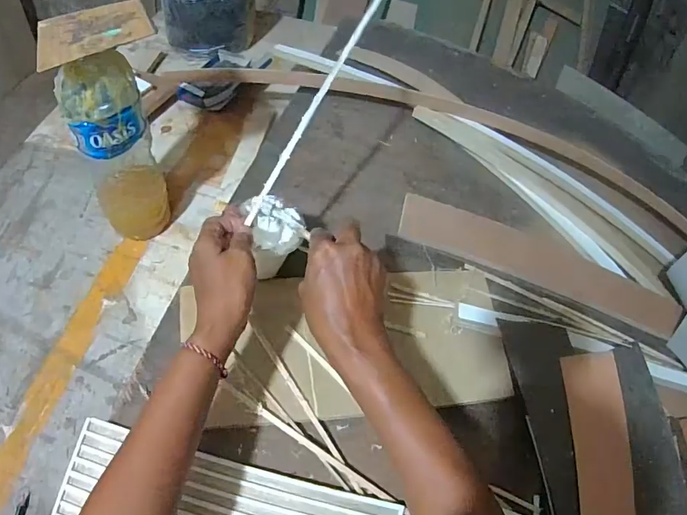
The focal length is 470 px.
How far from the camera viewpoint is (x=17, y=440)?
16.75 inches

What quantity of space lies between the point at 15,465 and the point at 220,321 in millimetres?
348

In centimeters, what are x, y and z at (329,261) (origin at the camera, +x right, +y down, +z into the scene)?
(-1.0, 0.3, 35.2)

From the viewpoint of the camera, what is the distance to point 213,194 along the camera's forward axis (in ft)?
2.152

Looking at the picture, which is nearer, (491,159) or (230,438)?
(230,438)

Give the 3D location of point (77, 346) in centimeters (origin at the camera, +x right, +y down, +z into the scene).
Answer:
(-32.7, 10.4, 50.6)

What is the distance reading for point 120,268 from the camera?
0.574 m

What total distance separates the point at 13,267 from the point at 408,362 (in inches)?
21.69

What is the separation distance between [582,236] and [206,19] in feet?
2.543

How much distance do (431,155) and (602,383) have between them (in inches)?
15.88

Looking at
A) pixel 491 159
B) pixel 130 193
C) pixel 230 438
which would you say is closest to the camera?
pixel 230 438

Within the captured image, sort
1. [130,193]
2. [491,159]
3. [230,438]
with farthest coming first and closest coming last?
[491,159] → [130,193] → [230,438]

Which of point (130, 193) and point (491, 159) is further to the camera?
point (491, 159)

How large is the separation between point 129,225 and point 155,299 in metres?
0.106

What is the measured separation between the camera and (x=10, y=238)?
57.4 centimetres

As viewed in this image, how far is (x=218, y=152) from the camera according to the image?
710 mm

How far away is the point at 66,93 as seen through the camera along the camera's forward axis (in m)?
0.382

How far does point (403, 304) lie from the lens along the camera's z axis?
1.767ft

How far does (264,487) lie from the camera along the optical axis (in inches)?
15.93

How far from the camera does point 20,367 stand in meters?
0.476

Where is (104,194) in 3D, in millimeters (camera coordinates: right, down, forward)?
(-292, -89, 530)

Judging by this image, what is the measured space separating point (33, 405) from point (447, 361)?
495 millimetres
